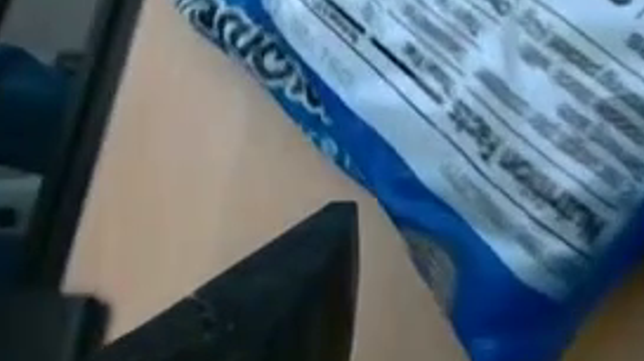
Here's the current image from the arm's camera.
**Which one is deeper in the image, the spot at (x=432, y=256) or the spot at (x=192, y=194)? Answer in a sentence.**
Of the spot at (x=192, y=194) and the spot at (x=432, y=256), the one with the larger depth is the spot at (x=192, y=194).

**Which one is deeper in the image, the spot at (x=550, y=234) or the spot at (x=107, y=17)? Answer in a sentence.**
Of the spot at (x=107, y=17) and the spot at (x=550, y=234), the one with the larger depth is the spot at (x=107, y=17).

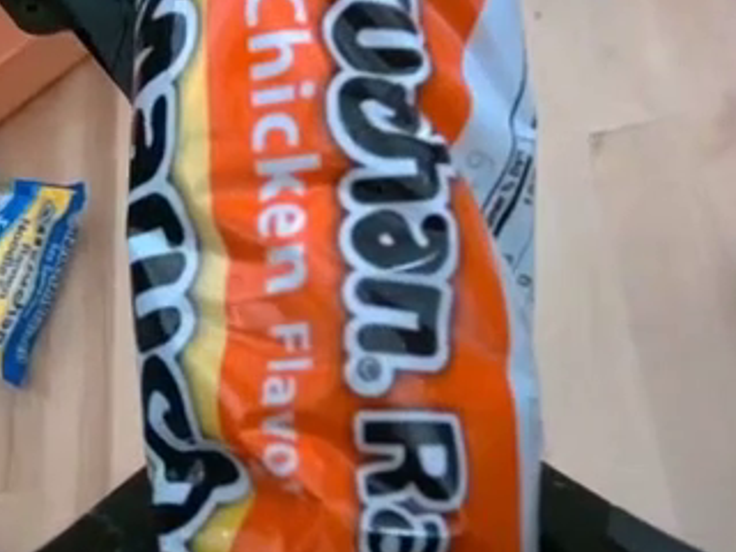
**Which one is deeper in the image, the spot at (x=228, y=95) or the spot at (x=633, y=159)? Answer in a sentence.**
Of the spot at (x=633, y=159) and the spot at (x=228, y=95), the one with the larger depth is the spot at (x=633, y=159).

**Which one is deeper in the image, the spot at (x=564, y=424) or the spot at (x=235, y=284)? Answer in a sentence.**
Of the spot at (x=235, y=284) and the spot at (x=564, y=424), the one with the larger depth is the spot at (x=564, y=424).

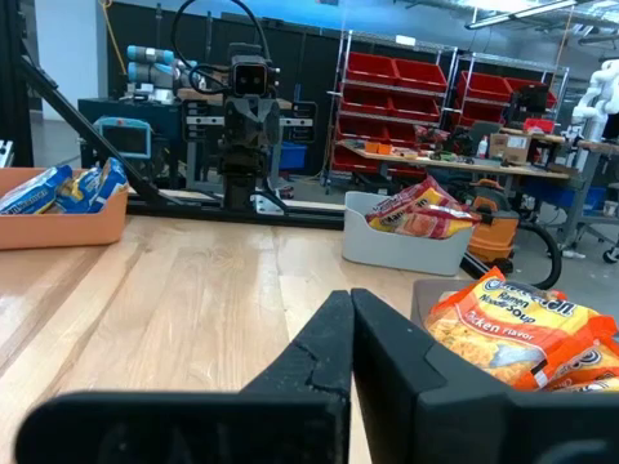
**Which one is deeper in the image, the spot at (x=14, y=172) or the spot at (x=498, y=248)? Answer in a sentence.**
Of the spot at (x=498, y=248) and the spot at (x=14, y=172), the one with the larger depth is the spot at (x=498, y=248).

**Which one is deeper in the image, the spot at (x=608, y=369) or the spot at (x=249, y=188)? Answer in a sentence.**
Of the spot at (x=249, y=188) and the spot at (x=608, y=369), the one with the larger depth is the spot at (x=249, y=188).

